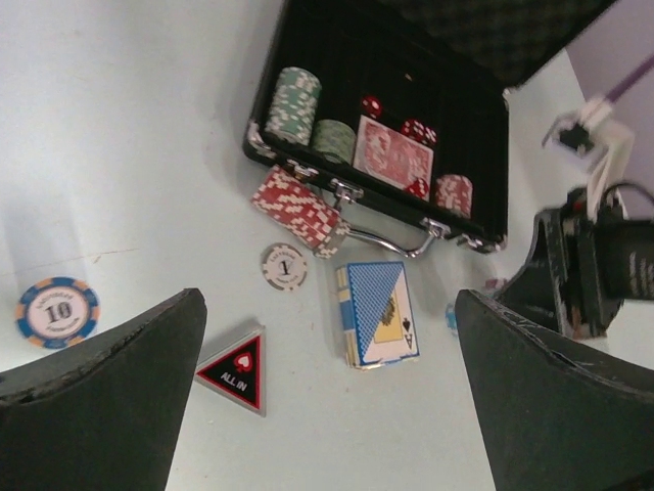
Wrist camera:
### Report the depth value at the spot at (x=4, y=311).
Roughly 28.4 centimeters.

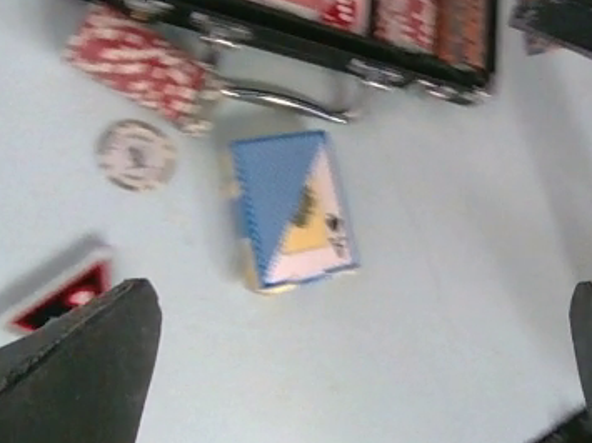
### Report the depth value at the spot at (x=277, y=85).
Roughly 46.9 centimeters.

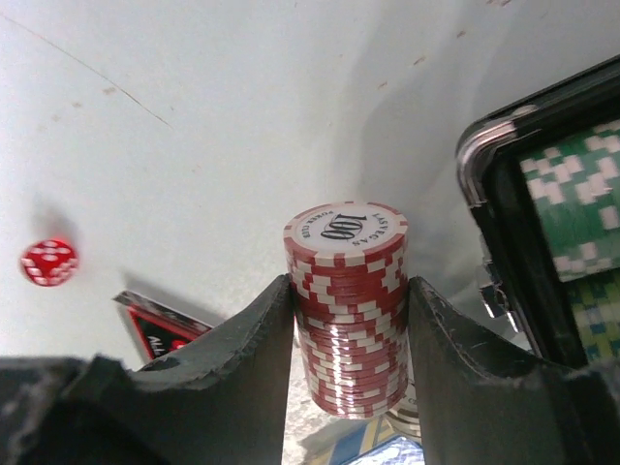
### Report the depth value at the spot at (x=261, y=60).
Roughly 15.6 centimeters.

